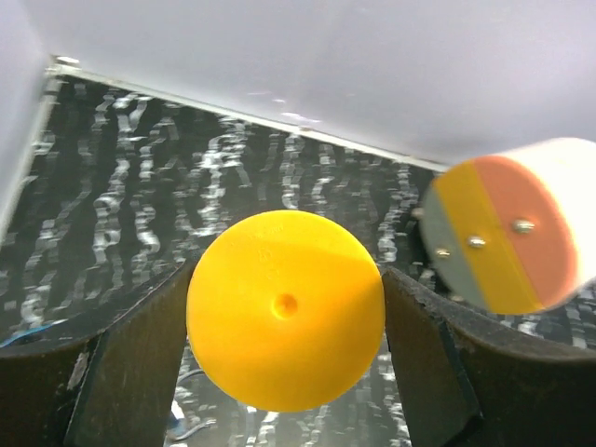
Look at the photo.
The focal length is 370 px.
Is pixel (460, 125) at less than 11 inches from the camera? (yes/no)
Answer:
no
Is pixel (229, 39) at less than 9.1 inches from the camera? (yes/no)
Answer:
no
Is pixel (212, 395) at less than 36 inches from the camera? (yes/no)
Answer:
yes
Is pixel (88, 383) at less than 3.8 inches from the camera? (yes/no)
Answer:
yes
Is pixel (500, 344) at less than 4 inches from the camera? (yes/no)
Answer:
yes
